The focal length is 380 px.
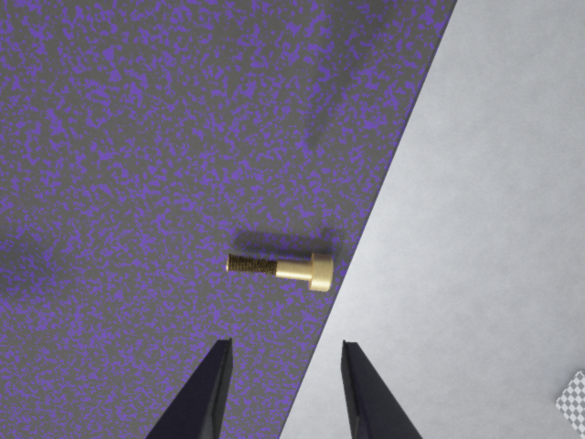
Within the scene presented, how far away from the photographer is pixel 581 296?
3.981 ft

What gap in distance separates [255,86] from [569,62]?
1142 mm

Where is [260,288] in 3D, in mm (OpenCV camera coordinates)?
(-14, 31, 169)

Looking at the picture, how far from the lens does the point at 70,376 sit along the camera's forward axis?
0.606 feet

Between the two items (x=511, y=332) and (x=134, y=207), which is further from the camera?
(x=511, y=332)

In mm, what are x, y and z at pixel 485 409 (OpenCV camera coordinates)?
(707, 694, 1384)

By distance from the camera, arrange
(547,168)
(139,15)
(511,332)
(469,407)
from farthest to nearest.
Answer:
1. (469,407)
2. (511,332)
3. (547,168)
4. (139,15)

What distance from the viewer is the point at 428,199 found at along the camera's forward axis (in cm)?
108.4

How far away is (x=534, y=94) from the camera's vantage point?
984mm

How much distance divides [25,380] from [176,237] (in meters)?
0.11

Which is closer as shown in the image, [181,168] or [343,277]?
[181,168]

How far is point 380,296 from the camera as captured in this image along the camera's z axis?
1.20m

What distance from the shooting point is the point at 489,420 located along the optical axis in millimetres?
1404

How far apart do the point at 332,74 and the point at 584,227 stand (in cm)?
130.8

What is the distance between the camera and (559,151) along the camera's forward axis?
103.9 centimetres

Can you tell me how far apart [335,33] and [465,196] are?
106.5cm

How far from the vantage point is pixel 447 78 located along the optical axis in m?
0.96

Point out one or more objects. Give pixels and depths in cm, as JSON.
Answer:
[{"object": "bolt", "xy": [288, 269], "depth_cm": 15.3}]
